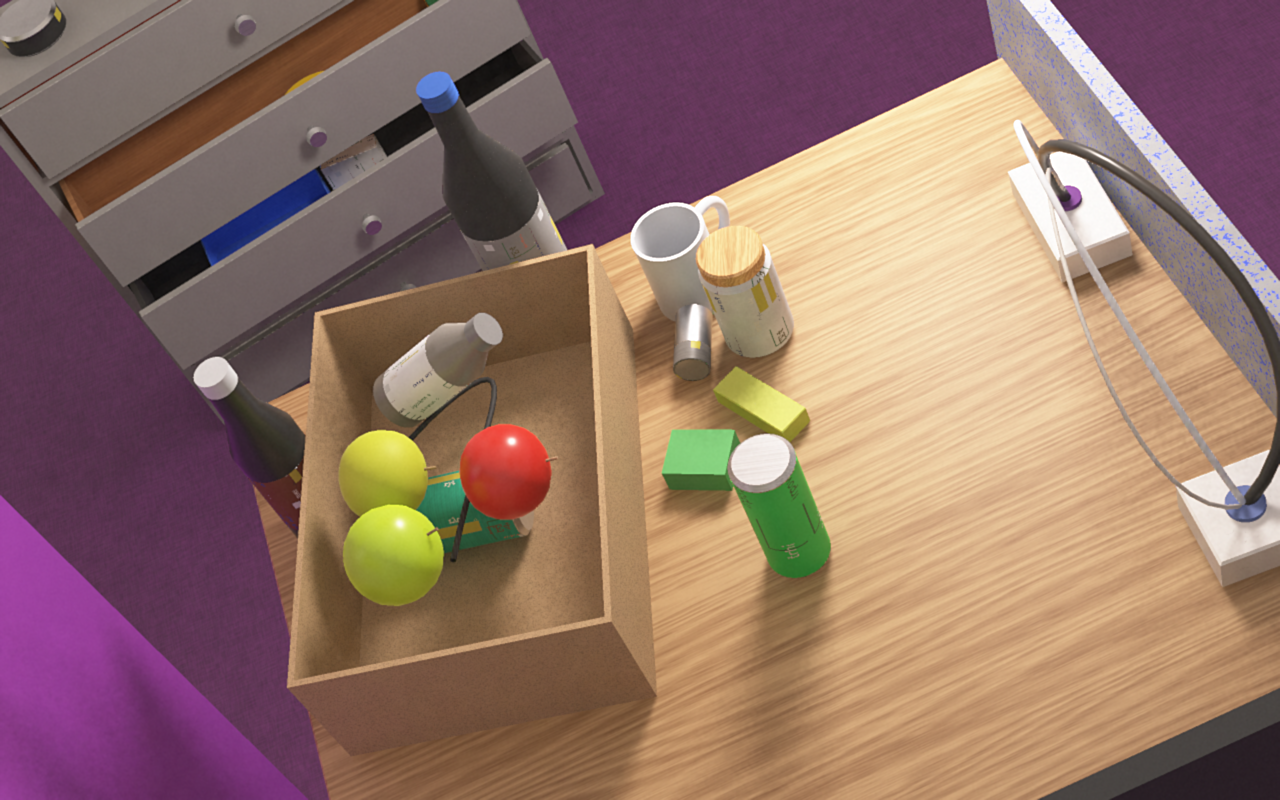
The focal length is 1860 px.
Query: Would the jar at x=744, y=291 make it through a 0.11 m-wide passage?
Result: Yes.
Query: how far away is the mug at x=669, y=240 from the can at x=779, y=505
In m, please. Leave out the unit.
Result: 0.37
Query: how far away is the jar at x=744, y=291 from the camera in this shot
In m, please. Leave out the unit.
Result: 1.56
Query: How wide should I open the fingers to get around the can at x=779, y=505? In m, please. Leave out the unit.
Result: 0.05
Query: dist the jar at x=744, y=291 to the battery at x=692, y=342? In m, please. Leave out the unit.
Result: 0.09
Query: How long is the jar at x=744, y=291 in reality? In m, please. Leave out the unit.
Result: 0.12
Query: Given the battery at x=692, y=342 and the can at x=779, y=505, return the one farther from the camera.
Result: battery
